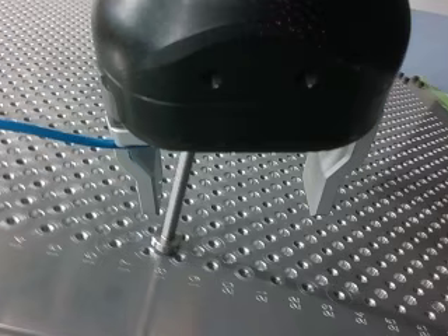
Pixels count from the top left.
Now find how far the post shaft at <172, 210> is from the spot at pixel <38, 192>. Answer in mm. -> The distance is about 93 millimetres.
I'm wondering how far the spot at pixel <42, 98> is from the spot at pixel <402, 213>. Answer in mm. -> I get 332 millimetres.
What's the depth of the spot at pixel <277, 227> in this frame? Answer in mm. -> About 306 millimetres.
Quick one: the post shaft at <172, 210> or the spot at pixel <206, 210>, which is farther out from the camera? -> Looks like the spot at pixel <206, 210>.
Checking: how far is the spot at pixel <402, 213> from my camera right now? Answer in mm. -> That's 375 millimetres.
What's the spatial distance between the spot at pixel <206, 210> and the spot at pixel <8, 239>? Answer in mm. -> About 128 millimetres, straight-line.
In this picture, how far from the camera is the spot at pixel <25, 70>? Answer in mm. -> It's roughly 419 millimetres from the lens.
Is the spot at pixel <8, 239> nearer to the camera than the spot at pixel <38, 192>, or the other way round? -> The spot at pixel <8, 239> sits closer.
